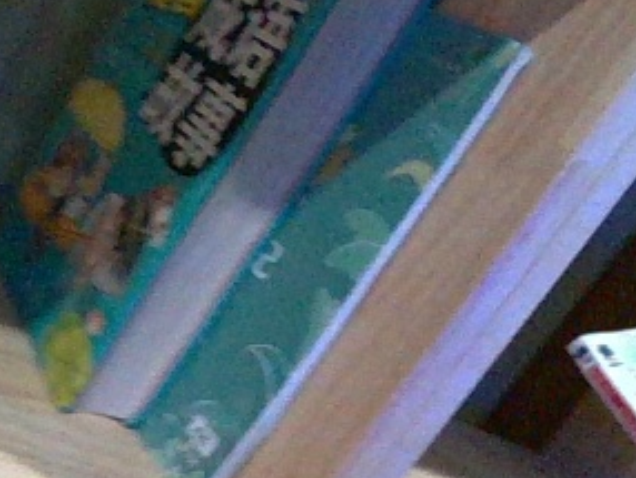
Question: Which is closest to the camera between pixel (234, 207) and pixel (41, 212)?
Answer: pixel (234, 207)

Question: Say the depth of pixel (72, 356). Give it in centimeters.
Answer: 38.5cm

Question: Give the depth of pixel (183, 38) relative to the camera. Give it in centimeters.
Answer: 42.0cm

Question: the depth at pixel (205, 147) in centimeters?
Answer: 36.8cm

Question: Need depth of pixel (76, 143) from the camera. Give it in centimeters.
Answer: 46.4cm

